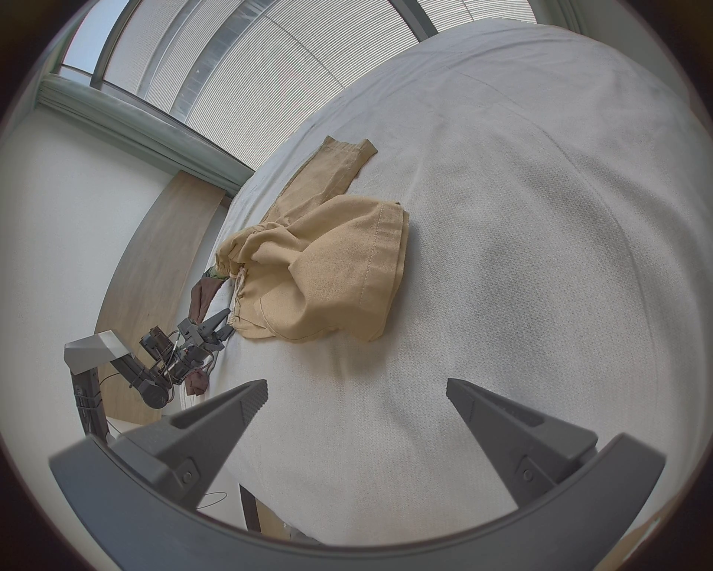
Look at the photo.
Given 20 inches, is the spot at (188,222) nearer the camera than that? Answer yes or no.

No.

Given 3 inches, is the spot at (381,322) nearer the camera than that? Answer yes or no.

No.

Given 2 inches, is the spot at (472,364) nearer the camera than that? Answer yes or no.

No.

